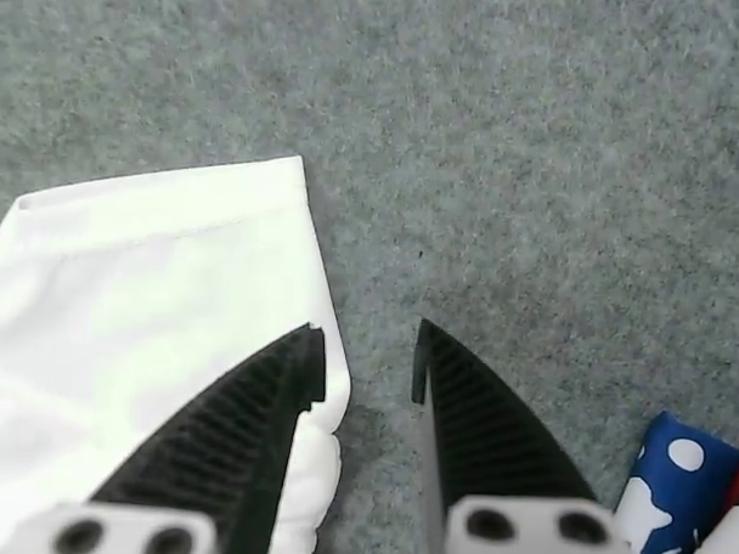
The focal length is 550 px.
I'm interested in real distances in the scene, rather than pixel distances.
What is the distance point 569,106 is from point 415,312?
90 mm

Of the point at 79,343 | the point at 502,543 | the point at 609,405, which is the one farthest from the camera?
the point at 609,405

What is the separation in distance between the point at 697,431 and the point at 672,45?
0.444 feet

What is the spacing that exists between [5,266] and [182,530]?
0.14 meters

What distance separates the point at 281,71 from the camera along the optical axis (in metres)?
0.18

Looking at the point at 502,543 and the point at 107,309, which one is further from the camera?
the point at 107,309

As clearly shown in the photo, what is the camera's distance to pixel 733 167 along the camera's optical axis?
0.20m

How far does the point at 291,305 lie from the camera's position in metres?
0.18

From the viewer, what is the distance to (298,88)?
182mm

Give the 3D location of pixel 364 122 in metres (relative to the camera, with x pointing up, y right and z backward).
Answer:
(0.052, -0.002, -0.186)

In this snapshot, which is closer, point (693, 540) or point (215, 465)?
point (215, 465)

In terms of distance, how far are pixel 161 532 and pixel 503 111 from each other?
6.55 inches

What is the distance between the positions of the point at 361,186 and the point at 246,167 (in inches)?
1.53

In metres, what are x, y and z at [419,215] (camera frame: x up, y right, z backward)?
(0.021, 0.017, -0.190)

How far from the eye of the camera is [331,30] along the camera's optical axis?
183 mm

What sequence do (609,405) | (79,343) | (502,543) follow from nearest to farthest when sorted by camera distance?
(502,543)
(79,343)
(609,405)

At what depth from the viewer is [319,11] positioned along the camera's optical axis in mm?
182

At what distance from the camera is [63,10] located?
172 mm

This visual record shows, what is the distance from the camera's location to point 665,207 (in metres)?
0.20

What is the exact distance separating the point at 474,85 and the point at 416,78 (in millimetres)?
20

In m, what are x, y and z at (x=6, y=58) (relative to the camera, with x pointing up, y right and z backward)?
(0.069, -0.114, -0.171)

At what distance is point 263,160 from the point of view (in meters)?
0.18

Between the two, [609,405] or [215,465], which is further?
[609,405]
